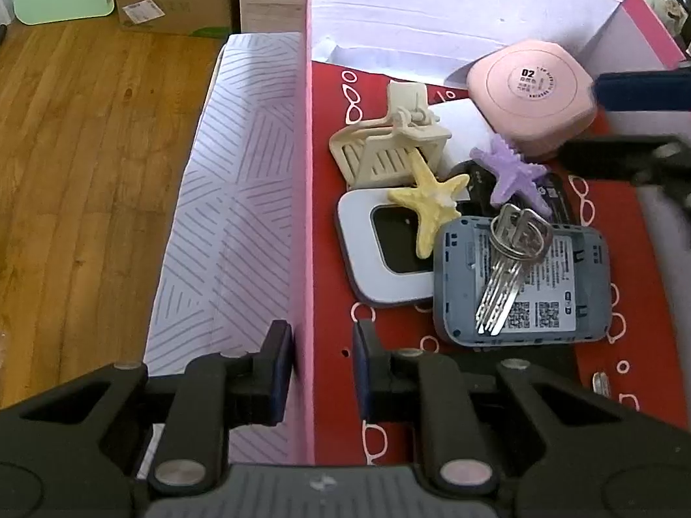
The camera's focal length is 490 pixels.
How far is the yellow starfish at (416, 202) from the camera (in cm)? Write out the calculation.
True size ≈ 3.1 cm
Edges: (391, 189), (451, 220)
Size in the image = √((451 - 391)² + (220 - 189)²) = 68 px
Distance = focal length · true size / size in the image = 490 · 3.1 / 68 = 22.3 cm
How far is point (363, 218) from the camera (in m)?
0.222
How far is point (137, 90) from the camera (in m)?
1.186
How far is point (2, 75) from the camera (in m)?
1.202
